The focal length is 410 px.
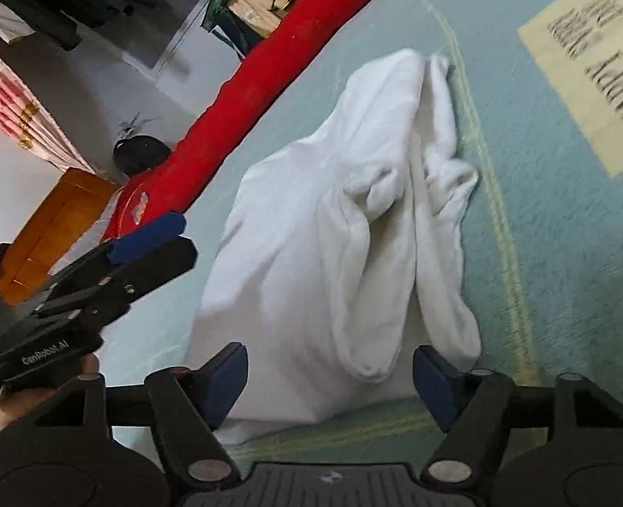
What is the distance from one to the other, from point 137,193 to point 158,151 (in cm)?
93.4

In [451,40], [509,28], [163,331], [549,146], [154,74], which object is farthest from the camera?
[154,74]

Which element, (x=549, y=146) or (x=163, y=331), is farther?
(x=163, y=331)

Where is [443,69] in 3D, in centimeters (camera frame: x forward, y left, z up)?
(24.7, -8.9, 12.6)

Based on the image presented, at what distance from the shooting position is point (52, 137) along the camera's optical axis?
1.676 metres

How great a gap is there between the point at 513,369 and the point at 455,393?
0.140 ft

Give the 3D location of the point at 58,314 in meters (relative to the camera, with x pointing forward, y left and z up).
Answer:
(0.177, 0.129, -0.030)

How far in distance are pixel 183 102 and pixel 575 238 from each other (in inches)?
116.47

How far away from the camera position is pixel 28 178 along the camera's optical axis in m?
1.625

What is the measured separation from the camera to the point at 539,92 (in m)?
0.173

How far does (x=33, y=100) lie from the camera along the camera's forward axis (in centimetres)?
158.4

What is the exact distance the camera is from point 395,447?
0.139 metres

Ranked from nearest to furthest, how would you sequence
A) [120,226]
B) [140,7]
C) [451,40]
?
[451,40]
[120,226]
[140,7]

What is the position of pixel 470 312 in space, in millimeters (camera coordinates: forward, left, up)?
(143, -59, -22)

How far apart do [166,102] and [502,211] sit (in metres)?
2.864

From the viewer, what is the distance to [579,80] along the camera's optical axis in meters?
0.153

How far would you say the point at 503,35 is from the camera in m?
0.229

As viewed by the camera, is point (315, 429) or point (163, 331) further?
point (163, 331)

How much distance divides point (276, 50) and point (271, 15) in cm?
113.9

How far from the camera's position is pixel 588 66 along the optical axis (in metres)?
0.151

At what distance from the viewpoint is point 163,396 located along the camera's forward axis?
0.080m

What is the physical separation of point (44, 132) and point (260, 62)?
1.494 metres
